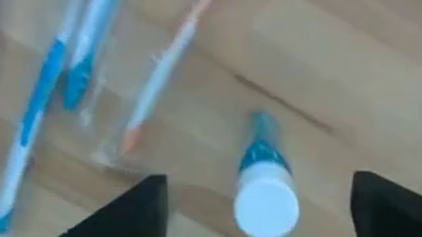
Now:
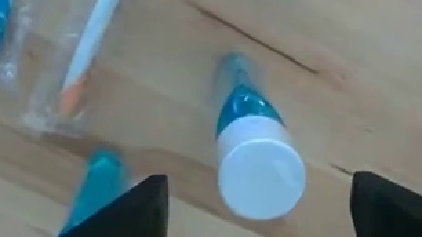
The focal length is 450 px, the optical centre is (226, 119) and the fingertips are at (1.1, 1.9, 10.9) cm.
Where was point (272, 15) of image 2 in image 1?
[293, 83]
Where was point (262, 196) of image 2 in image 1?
[264, 219]
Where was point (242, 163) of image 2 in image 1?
[250, 194]
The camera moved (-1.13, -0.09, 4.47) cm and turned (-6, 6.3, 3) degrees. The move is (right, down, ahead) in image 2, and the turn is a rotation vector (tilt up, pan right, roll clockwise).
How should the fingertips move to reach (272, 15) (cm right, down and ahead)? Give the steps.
In image 1: (293, 83)
Lens distortion: small
Without the rotation = (293, 83) rotated by (6, -6.3, -3) degrees = (240, 33)
Parallax in x = 240 - 272 = -32 px
Pixels from centre = 240 - 226 = 14 px
Depth = (focal length · move right - pixels from centre · move ahead) / parallax = (450 · (-1.13) - 14 · 4.47) / (-32) = (-508.5 - 62.58) / (-32) = -571.08 / (-32) = 17.8 cm
Right of the camera = (x - centre x) · depth / focal length = (272 - 226) · 17.8 / 450 = 1.8 cm
Down from the camera = (y - centre y) · depth / focal length = (15 - 119) · 17.8 / 450 = -4.1 cm
From the fingertips = (right, down, depth) - fingertips = (1.8, -4.1, 17.8) - (1.1, 1.9, 10.9) = (0.7, -6.0, 6.9) cm
Would closing now pinch that exact spot? no
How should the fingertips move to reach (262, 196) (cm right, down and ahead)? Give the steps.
In image 1: (264, 219)
Lens distortion: small
Without the rotation = (264, 219) rotated by (6, -6.3, -3) degrees = (218, 169)
Parallax in x = 218 - 262 = -44 px
Pixels from centre = 218 - 226 = -8 px
Depth = (focal length · move right - pixels from centre · move ahead) / parallax = (450 · (-1.13) - (-8) · 4.47) / (-44) = (-508.5 - (-35.76)) / (-44) = -472.74 / (-44) = 10.7 cm
Right of the camera = (x - centre x) · depth / focal length = (262 - 226) · 10.7 / 450 = 0.9 cm
Down from the camera = (y - centre y) · depth / focal length = (196 - 119) · 10.7 / 450 = 1.8 cm
From the fingertips = (right, down, depth) - fingertips = (0.9, 1.8, 10.7) - (1.1, 1.9, 10.9) = (-0.2, -0.1, -0.2) cm
Would closing now pinch that exact spot? yes
